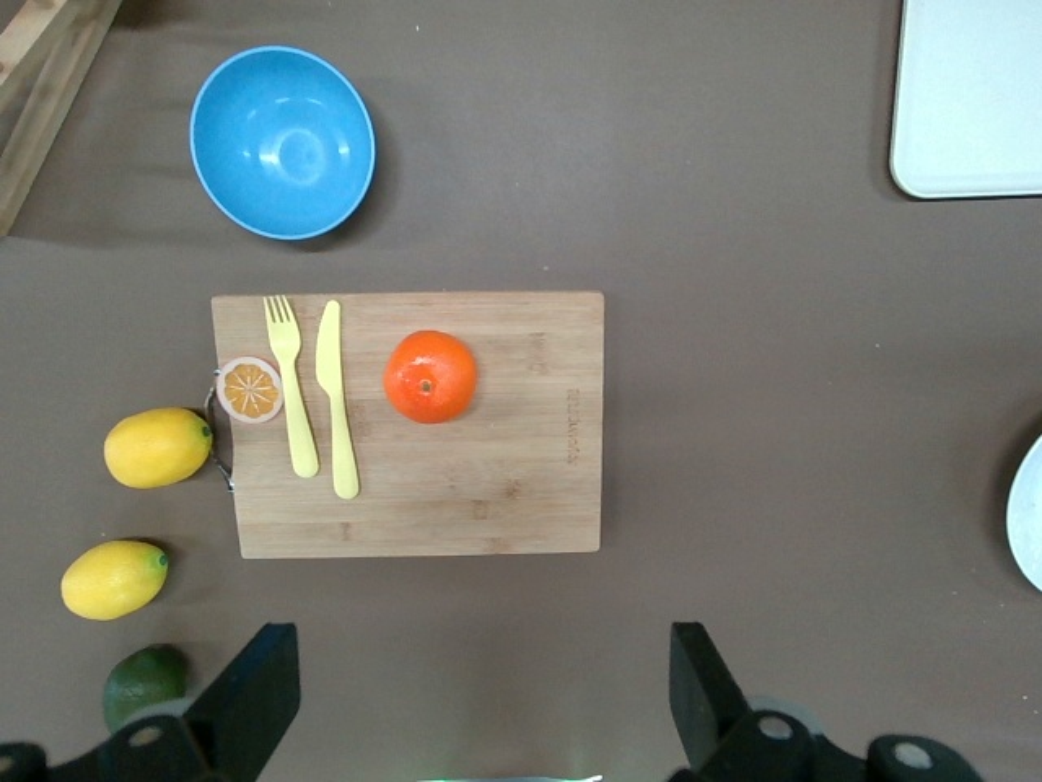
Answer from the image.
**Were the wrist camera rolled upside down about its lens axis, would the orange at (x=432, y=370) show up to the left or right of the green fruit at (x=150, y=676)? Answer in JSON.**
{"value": "left"}

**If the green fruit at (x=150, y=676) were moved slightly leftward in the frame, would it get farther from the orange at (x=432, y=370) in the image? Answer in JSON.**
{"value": "yes"}

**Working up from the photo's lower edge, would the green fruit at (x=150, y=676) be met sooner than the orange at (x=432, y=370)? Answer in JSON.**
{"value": "yes"}

